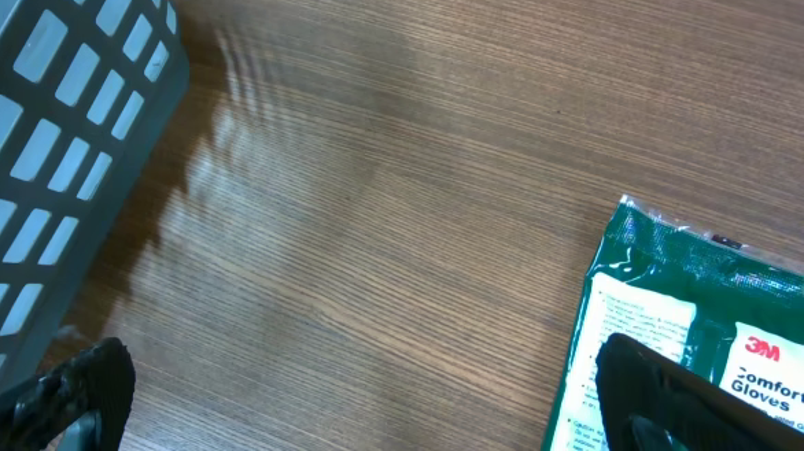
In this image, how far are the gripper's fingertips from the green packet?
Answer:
around 22.1 cm
